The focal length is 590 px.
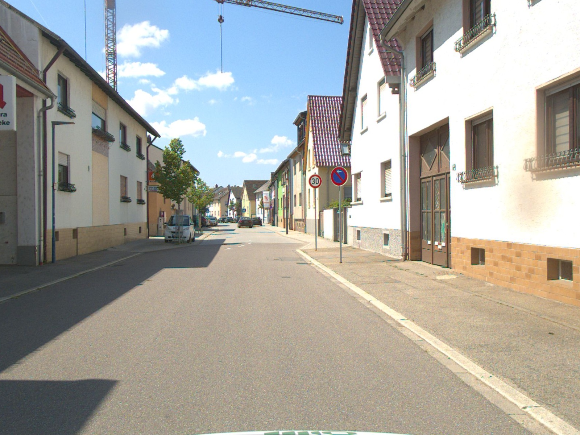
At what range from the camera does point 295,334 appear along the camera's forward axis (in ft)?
25.5

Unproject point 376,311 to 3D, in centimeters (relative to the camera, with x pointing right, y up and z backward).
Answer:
(140, -146, -956)

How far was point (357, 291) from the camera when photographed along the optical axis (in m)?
12.1

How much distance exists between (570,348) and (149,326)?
208 inches

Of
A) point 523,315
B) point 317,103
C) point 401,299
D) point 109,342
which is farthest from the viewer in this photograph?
point 317,103

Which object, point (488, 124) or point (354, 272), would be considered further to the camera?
point (354, 272)

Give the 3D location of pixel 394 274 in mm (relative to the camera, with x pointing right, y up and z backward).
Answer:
(2637, -1376, -14866)

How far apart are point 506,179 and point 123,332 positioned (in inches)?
302

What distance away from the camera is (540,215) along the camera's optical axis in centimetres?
1010

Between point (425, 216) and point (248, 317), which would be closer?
point (248, 317)

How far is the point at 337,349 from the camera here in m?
6.79

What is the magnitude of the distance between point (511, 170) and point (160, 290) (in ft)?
24.2

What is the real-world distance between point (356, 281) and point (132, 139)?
24068 millimetres

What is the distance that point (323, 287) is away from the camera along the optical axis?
506 inches

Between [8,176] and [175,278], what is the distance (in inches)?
296

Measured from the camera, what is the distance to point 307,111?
4639cm

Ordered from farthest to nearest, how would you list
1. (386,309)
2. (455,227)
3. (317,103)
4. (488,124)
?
(317,103), (455,227), (488,124), (386,309)

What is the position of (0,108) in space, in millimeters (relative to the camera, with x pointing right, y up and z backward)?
(-6907, 2473, -13808)

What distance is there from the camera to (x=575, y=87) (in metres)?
9.25

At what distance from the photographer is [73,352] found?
261 inches

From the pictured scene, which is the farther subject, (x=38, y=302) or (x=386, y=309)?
(x=38, y=302)

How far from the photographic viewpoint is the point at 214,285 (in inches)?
508

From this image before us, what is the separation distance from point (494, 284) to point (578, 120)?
12.5 ft
